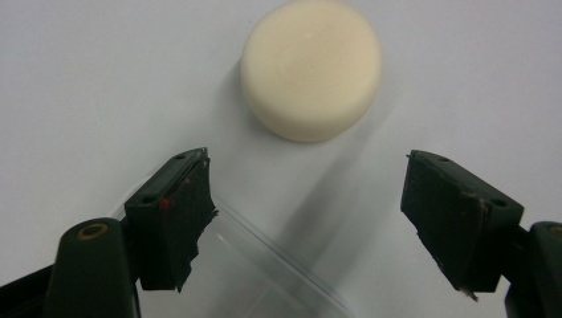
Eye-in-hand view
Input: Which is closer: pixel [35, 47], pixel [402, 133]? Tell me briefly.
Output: Should be pixel [402, 133].
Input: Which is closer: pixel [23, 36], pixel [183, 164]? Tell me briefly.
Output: Should be pixel [183, 164].
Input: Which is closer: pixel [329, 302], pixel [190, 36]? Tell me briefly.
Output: Should be pixel [329, 302].
